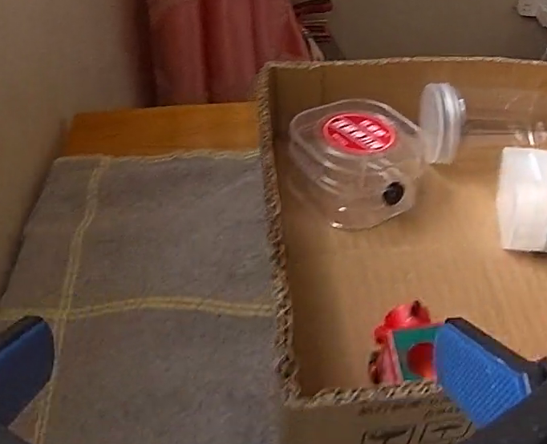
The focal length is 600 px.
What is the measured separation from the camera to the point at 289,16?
44.50 inches

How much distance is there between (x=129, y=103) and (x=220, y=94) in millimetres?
128

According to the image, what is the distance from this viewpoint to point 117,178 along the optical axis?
1.334 feet

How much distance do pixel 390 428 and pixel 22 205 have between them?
0.29 m

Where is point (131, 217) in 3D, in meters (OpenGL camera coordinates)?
(-0.090, 0.002, -0.374)

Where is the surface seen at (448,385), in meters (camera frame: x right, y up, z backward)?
(0.040, -0.038, -0.129)

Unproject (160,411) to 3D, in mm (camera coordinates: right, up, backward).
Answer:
(-53, -91, -274)

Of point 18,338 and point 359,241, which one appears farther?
point 359,241

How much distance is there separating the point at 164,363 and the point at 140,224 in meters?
0.11

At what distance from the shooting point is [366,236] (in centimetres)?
34.5

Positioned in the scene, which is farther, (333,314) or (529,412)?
(333,314)

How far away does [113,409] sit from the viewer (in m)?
0.28

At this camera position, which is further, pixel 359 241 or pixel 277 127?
pixel 277 127

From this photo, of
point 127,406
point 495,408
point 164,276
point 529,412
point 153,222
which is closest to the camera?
point 529,412

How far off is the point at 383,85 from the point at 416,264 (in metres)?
0.13

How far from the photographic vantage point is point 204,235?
1.177ft

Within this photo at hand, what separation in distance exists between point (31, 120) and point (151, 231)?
12.9 centimetres

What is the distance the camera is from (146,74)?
2.634ft

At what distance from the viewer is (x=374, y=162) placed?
335 millimetres

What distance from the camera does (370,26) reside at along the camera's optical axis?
1.42 meters

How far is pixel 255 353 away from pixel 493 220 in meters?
0.17

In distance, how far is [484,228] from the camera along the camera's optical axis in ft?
1.14

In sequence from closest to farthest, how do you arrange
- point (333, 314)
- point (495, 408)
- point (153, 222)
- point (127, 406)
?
point (495, 408) → point (127, 406) → point (333, 314) → point (153, 222)
